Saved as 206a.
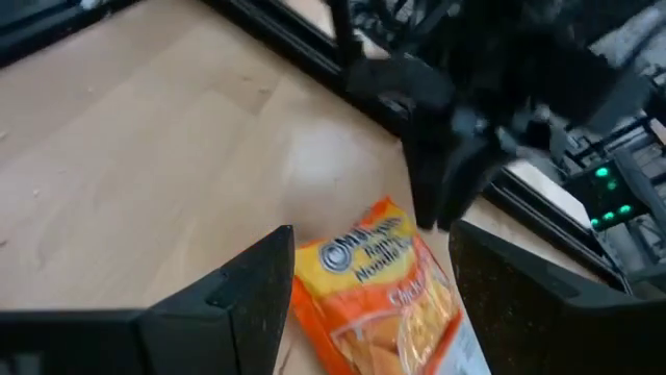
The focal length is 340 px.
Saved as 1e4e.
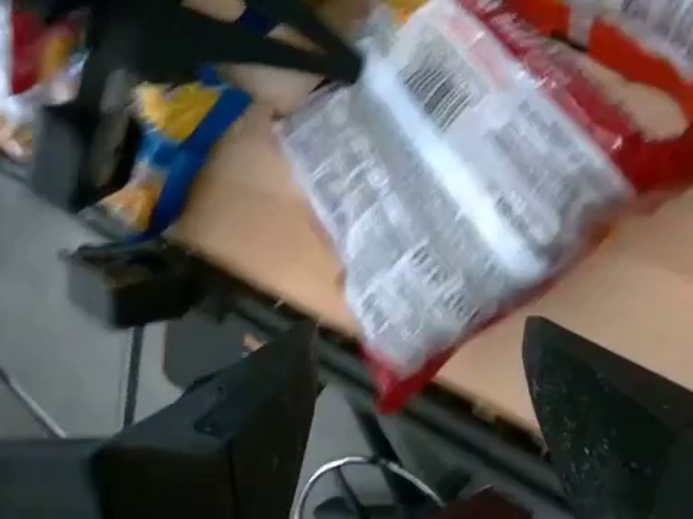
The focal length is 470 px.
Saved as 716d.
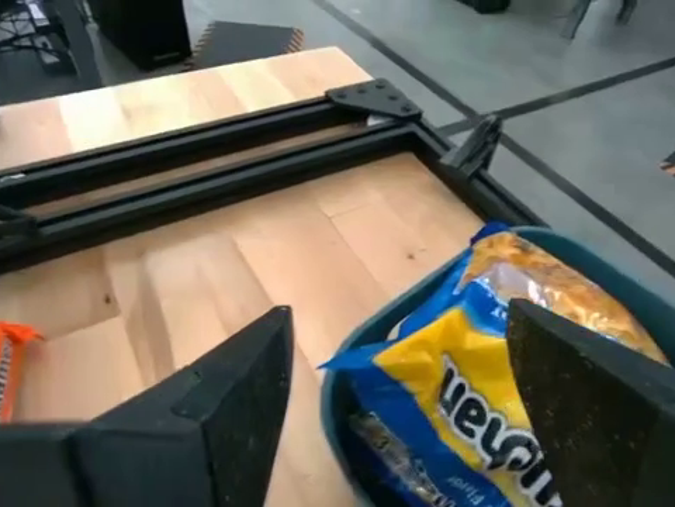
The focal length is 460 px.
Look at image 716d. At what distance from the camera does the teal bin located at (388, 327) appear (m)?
About 0.175 m from the camera.
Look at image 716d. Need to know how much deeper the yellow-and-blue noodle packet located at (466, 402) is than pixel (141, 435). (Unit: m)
That's about 0.090 m.
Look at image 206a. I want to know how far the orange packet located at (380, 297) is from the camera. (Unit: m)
Around 0.213 m.
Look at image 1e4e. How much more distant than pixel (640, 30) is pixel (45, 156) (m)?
Around 0.069 m, I think.
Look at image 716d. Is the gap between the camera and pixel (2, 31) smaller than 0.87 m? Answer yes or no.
no
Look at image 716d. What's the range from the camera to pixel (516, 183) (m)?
Estimated at 1.658 m.
